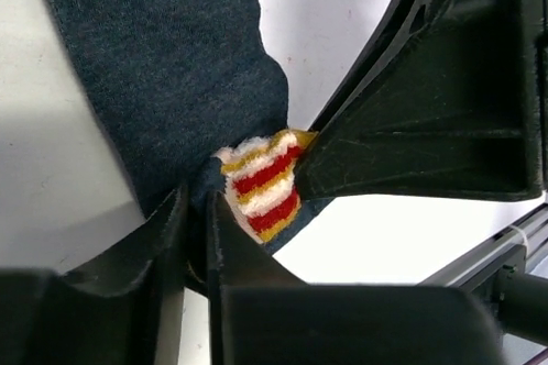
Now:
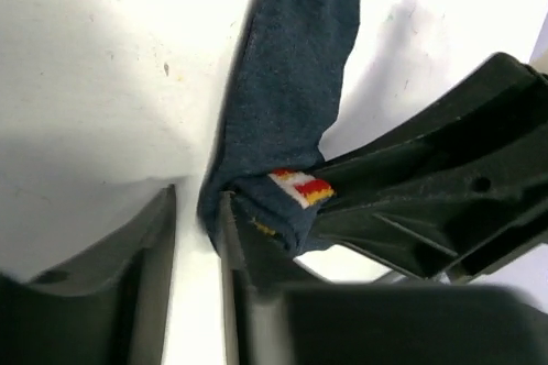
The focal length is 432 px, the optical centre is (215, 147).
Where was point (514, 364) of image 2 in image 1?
on the gripper
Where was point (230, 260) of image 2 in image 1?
on the gripper
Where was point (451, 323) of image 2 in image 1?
on the gripper
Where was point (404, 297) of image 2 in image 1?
on the gripper
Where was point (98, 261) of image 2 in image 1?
on the gripper
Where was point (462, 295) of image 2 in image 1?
on the gripper
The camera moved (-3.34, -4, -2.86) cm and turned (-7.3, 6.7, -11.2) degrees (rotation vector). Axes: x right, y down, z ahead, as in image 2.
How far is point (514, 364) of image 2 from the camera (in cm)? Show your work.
In image 1: it moves with the camera, so can't triangulate
Depth ≈ 3.0 cm
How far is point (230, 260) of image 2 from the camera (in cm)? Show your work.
In image 1: it moves with the camera, so can't triangulate
Depth ≈ 8.8 cm
